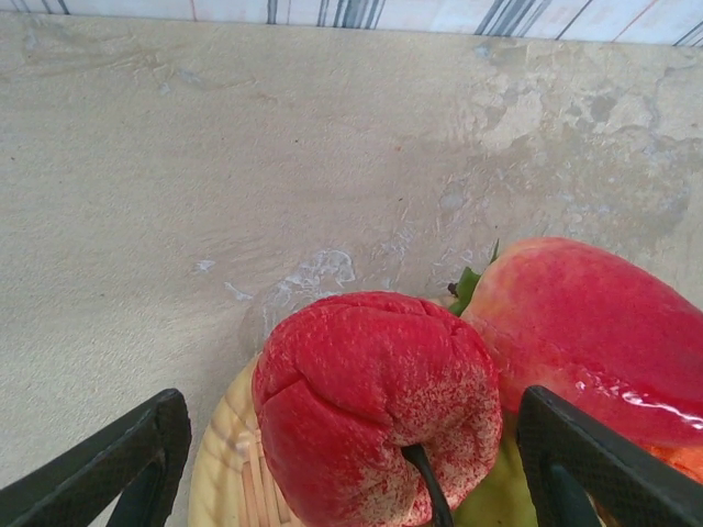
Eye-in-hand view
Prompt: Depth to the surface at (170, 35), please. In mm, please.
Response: 191 millimeters from the camera.

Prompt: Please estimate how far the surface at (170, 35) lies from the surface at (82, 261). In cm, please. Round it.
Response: I get 11 centimeters.

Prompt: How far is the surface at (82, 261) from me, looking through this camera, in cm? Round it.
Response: Close to 16 centimeters.

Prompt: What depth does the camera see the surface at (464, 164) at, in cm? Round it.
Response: Looks like 21 centimeters.

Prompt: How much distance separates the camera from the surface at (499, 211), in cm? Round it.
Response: It's about 21 centimeters away.

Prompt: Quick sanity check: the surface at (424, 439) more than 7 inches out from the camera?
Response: No.

